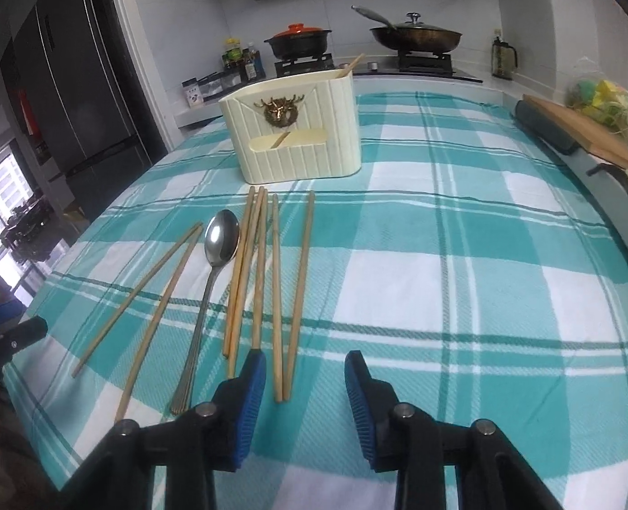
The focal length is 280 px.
- please estimate depth for point (345,93)
Reply in plain English.
- The range from the camera to point (345,93) is 10.5 in.
- Which is nearer in depth, point (343,504) or point (505,212)? Reply in plain English.
- When point (343,504) and point (505,212) are compared by distance to the camera, the closer is point (343,504).
- Please determine whether point (213,369) is closer to the camera than point (139,124). Reply YES or NO.
- YES
- Find the difference in distance from the camera, point (403,110) versus point (364,221). Reply in plain English.
- How much farther point (403,110) is than point (364,221) from the camera: 10.6 in.
- How far is point (343,504) to point (345,93)? Reply in plain English.
- Point (343,504) and point (345,93) are 13.6 in apart.
- From point (505,212), how far is point (139,124)? Reply in plain English.
- The distance of point (505,212) from point (139,124) is about 41.3 in.
